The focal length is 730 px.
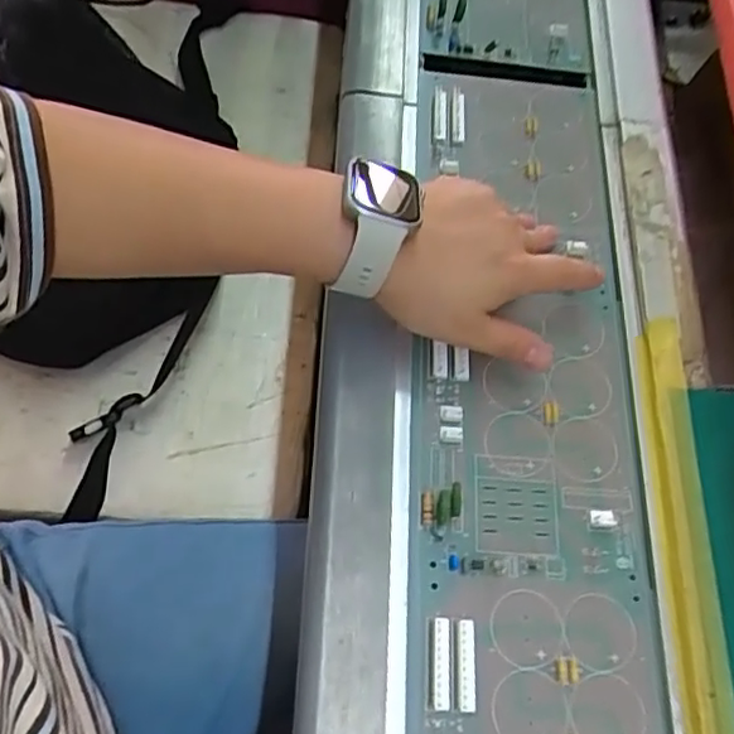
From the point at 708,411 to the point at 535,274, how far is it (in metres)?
0.127

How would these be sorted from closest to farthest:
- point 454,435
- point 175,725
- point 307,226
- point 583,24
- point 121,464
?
point 307,226 → point 454,435 → point 175,725 → point 583,24 → point 121,464

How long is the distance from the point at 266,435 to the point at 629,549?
32.8cm

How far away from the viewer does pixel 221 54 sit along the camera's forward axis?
0.742 meters

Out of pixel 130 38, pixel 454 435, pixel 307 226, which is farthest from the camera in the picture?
pixel 130 38

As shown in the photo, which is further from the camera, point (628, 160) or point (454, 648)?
point (628, 160)

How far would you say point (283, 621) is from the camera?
1.571 feet

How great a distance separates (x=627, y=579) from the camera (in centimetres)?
36.8

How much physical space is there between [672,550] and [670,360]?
0.345 ft

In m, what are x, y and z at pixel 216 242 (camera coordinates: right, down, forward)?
(-0.072, -0.060, 0.349)

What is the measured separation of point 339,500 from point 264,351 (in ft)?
0.999

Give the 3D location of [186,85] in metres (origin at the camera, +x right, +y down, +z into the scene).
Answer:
(-0.178, -0.277, 0.716)

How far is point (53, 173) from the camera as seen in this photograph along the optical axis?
32.5 centimetres

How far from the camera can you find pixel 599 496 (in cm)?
38.3

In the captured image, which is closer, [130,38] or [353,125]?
[353,125]

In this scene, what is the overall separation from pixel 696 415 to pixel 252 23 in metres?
0.622

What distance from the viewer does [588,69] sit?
0.515 m

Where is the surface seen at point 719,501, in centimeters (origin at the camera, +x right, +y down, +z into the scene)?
(18.5, 7.0, 38.1)

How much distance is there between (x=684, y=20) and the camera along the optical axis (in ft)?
2.361

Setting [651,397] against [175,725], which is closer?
[651,397]

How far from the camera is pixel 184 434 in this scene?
600mm

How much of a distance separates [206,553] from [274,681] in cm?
9.5

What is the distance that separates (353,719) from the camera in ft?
1.043
